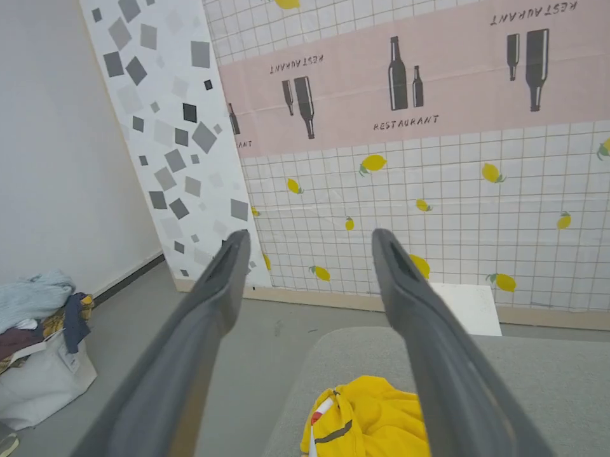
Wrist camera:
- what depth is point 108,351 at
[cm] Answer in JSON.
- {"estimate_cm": 123.4}
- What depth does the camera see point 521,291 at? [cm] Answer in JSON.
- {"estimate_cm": 95.5}
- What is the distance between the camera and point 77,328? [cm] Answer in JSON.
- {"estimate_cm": 102.0}
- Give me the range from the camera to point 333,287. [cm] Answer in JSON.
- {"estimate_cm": 120.3}
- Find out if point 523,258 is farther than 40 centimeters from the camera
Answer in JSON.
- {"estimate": true}
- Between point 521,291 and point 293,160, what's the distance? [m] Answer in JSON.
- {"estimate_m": 0.815}
